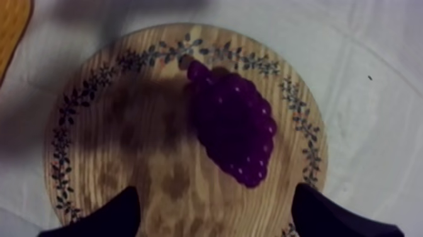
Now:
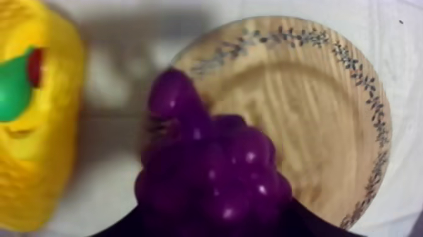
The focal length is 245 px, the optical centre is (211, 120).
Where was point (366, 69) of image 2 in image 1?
[312, 116]
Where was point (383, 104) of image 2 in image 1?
[320, 159]
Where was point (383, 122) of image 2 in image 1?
[315, 178]
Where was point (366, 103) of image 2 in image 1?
[302, 152]
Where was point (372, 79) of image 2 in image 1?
[316, 129]
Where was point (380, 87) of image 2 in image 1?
[323, 140]
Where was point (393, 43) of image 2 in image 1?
[353, 97]
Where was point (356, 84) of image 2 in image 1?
[296, 128]
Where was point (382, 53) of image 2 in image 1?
[338, 104]
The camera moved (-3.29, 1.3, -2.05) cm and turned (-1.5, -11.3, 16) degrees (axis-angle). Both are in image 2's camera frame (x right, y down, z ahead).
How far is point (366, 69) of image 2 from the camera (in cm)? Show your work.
Match in image 1: (312, 116)
Lens distortion: too large to triangulate
Depth ≈ 23.6 cm
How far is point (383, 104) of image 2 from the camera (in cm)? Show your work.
Match in image 1: (320, 159)
Lens distortion: too large to triangulate
Depth ≈ 24.4 cm
